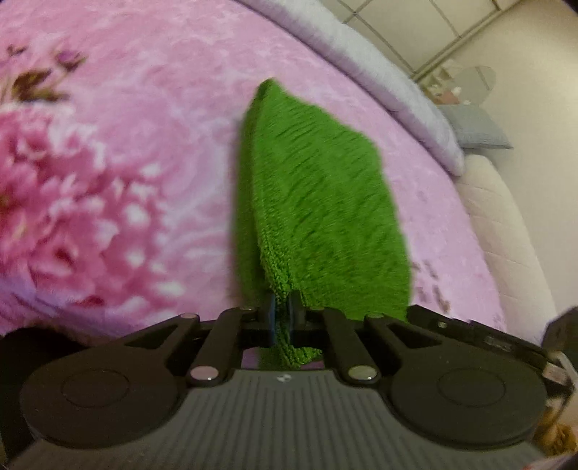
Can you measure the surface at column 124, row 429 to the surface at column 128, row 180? 16.3 centimeters
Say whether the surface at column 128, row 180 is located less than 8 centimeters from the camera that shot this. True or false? false
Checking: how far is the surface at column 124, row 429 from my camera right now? 3.6 centimeters
